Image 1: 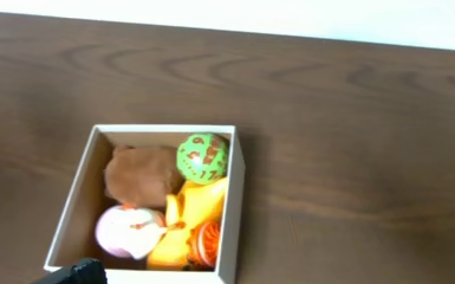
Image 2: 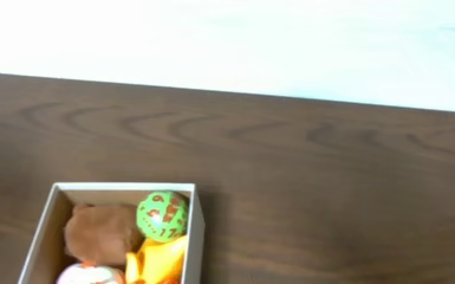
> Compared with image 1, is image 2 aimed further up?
Yes
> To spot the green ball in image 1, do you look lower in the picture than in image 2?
No
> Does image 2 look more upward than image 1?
Yes
